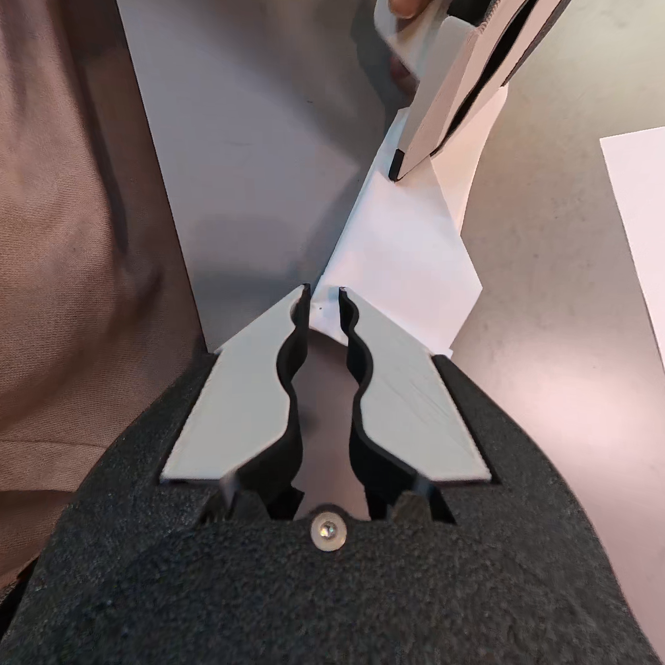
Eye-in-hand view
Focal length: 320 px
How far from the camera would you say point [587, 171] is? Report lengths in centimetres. ~22.0 cm
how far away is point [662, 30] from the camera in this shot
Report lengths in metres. ~0.250 m
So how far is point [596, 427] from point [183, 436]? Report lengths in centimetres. ~25.2 cm
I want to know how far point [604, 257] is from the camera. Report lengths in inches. ~8.7 in
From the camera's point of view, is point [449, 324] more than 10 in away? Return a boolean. False
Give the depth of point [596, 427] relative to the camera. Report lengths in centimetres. ~21.2 cm
